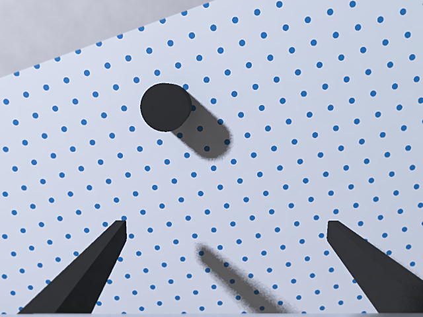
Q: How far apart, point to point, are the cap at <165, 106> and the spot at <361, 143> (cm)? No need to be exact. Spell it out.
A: twelve centimetres
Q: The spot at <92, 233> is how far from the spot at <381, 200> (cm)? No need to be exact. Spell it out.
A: eighteen centimetres
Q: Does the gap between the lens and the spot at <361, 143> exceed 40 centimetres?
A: no
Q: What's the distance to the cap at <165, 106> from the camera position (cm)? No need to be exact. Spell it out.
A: seventeen centimetres
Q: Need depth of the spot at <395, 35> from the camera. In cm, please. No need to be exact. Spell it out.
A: eighteen centimetres
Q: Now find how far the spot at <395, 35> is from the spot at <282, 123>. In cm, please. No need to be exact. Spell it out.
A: eight centimetres
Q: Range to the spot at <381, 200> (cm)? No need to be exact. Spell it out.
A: twenty centimetres
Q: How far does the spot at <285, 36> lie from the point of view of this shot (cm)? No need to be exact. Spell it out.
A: eighteen centimetres
